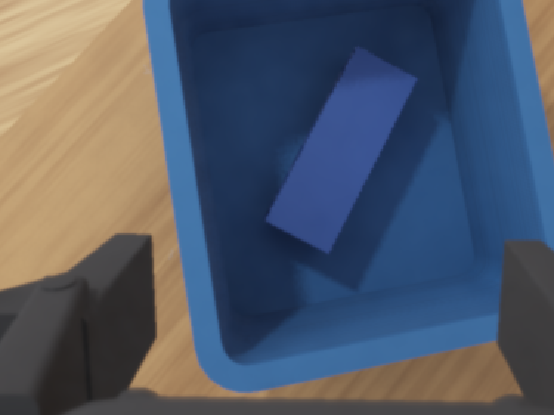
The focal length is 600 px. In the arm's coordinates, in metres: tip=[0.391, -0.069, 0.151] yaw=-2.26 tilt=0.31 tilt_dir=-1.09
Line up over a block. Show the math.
Block: at (340, 149)
Where the gripper would land: (289, 237)
Error right in the image: about 0.016 m
Error up in the image: about 0.033 m
Image right, in the arm's axes = (cos(yaw), sin(yaw)) = (cos(-2.26), sin(-2.26)) = (-0.636, -0.772)
Image up, in the arm's axes = (-sin(yaw), cos(yaw)) = (0.772, -0.636)
Move = error right * image right + error up * image up = 0.016 * (-0.636, -0.772) + 0.033 * (0.772, -0.636) = (0.015, -0.033) m
New position = tip + move = (0.391, -0.069) + (0.015, -0.033) = (0.406, -0.102) m
Distance to move = sqrt(0.015^2 + (-0.033)^2) = 0.036 m
Lined up to begin with (within 0.02 m)? 0.036 >= 0.02, so no
